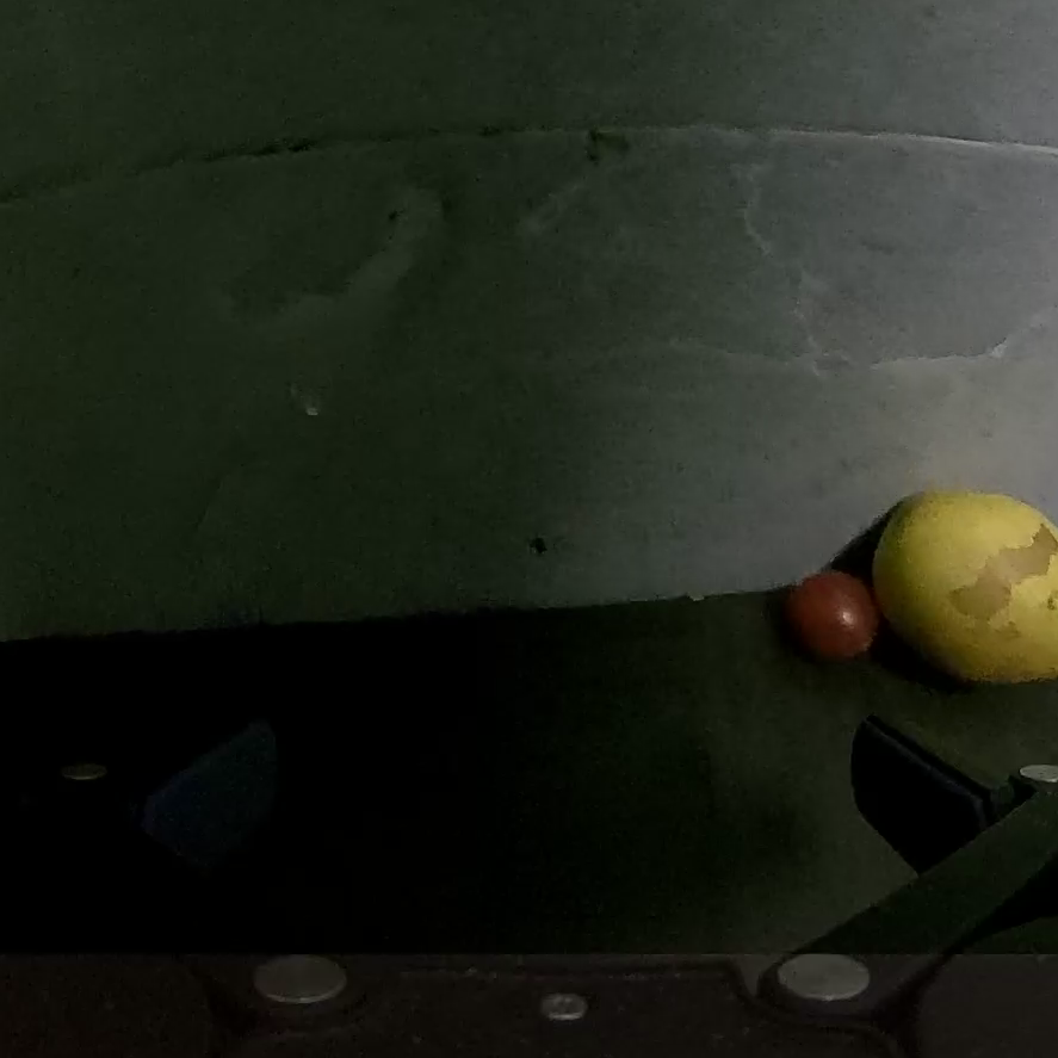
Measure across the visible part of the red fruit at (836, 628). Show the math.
Actual size ≈ 2.4 cm
Endpoints: (818, 574), (846, 659)
Size in the image = √((846 − 818)² + (659 − 574)²) = 89 px
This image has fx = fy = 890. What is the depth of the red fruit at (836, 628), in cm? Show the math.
Distance = focal length × actual size / size in the image = 890 × 2.4 / 89 = 24.0 cm
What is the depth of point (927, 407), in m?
0.20
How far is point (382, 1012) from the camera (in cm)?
5.3
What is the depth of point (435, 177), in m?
0.14
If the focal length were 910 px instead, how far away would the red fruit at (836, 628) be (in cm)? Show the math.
Distance = focal length × actual size / size in the image = 910 × 2.4 / 89 = 24.5 cm
